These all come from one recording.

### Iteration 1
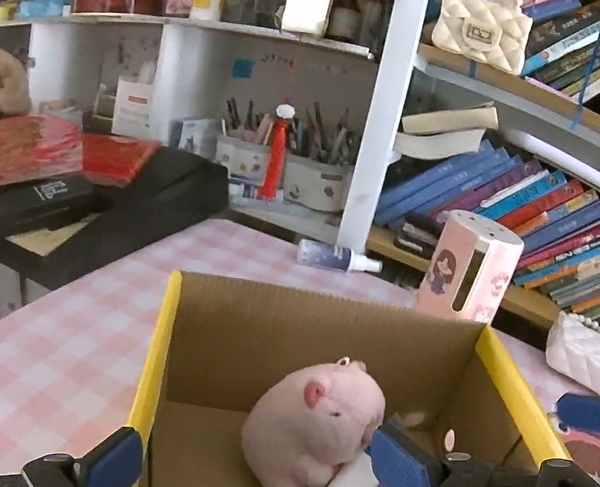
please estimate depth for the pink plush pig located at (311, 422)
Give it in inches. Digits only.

9.6


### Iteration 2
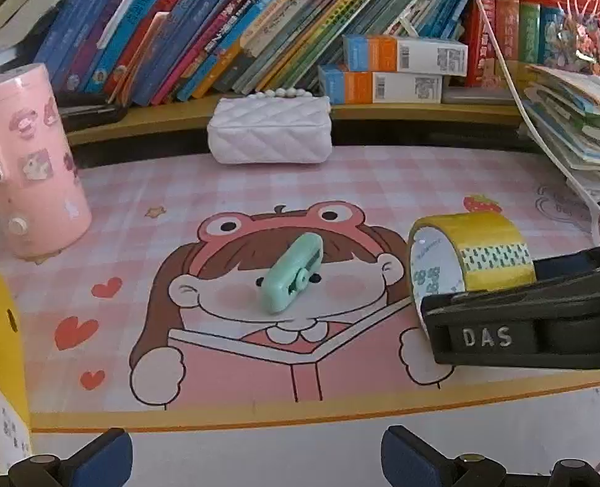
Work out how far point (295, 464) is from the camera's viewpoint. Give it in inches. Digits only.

8.1

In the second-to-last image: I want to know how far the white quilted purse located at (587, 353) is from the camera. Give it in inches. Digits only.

19.3

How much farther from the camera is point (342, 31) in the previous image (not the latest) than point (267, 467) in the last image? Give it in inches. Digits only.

17.8

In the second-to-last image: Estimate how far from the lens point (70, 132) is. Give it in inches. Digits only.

29.0

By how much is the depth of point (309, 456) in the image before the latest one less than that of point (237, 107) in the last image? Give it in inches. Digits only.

8.6

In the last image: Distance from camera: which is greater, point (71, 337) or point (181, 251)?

point (181, 251)

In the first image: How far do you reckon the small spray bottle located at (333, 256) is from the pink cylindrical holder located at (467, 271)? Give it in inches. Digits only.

9.5

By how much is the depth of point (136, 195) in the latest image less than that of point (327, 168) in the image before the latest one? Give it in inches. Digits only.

14.2

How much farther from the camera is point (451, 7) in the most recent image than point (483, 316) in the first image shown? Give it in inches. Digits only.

4.0

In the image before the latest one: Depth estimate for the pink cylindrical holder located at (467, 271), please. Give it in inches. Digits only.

15.8

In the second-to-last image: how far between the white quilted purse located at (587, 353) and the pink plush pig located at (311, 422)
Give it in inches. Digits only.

17.1

